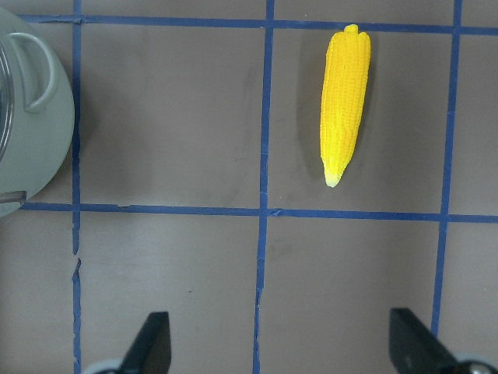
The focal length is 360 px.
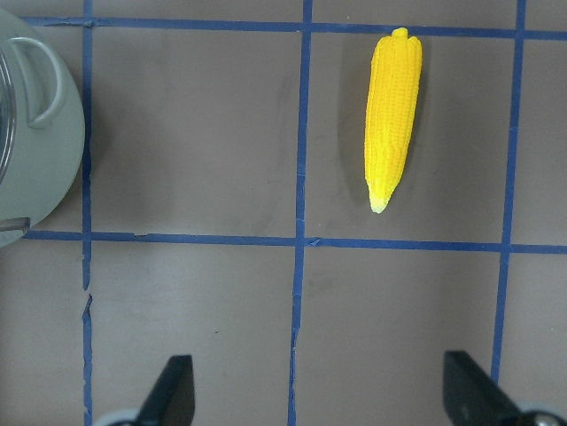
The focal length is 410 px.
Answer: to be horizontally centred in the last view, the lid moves right.
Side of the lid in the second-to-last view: left.
